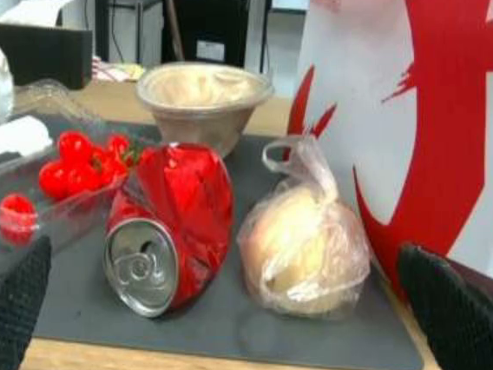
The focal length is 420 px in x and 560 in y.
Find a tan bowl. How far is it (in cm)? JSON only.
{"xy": [209, 89], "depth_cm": 56.3}
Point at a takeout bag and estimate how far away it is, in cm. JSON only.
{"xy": [450, 68], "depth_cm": 25.1}
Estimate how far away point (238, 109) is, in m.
0.43
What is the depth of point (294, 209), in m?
0.29
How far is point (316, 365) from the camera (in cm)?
25.6
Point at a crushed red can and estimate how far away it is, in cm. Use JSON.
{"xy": [192, 182], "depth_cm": 32.7}
